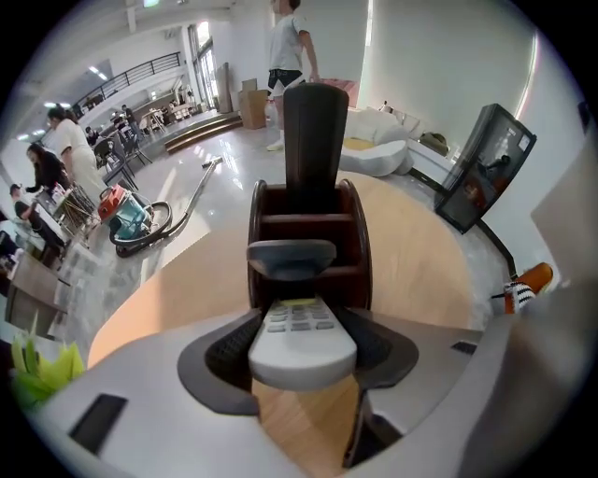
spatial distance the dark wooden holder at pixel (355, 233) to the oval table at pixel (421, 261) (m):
0.216
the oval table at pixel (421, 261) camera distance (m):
0.220
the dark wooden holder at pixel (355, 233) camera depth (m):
0.122
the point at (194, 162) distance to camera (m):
1.456
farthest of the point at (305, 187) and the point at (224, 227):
point at (224, 227)
